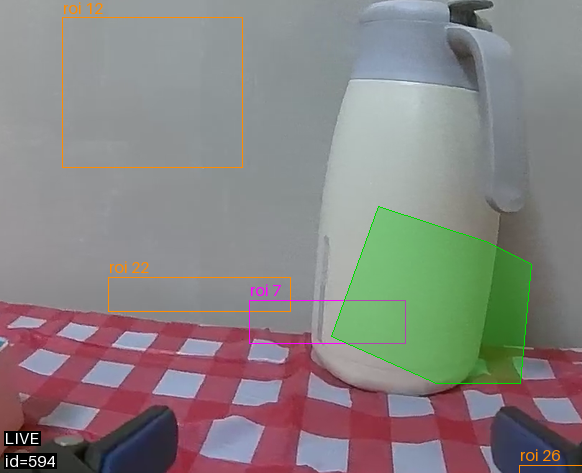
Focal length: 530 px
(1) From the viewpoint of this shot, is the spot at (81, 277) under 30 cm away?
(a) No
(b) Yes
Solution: a
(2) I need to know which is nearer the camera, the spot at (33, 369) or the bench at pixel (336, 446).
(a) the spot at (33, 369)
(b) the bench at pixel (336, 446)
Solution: b
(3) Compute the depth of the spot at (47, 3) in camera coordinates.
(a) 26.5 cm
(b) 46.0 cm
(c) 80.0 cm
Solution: b
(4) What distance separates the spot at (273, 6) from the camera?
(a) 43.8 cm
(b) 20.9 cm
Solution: a
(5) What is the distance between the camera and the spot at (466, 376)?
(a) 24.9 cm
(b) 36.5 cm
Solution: b
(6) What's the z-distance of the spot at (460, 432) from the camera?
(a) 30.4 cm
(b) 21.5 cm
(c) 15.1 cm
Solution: a
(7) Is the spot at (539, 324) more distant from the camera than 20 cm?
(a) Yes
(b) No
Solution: a
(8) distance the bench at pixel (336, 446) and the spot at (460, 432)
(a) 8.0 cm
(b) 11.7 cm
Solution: a
